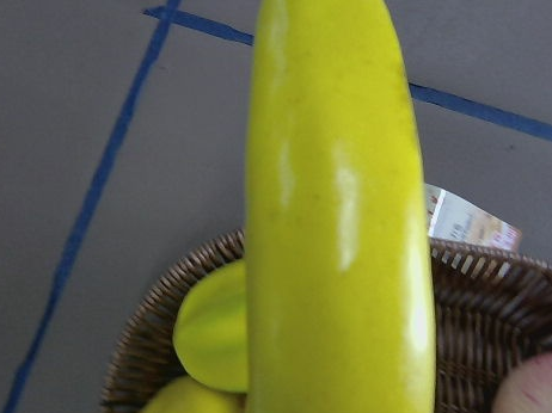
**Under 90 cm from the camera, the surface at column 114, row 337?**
yes

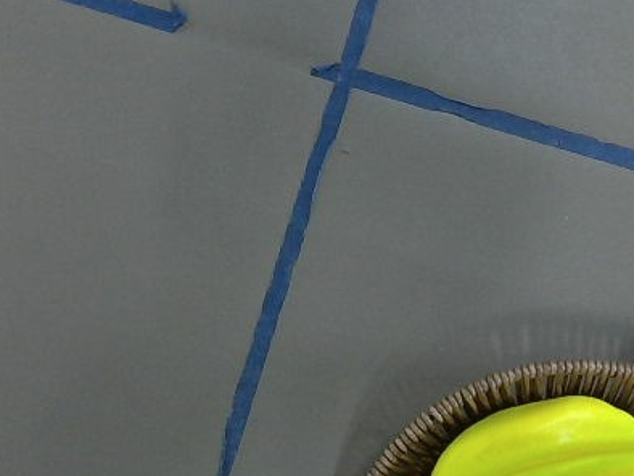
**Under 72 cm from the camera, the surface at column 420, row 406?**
yes

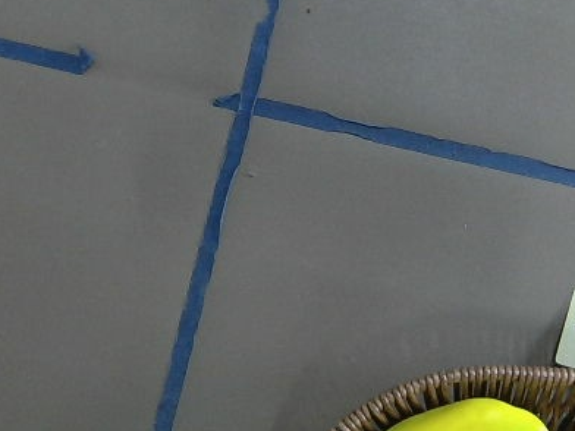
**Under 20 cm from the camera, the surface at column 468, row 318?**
no

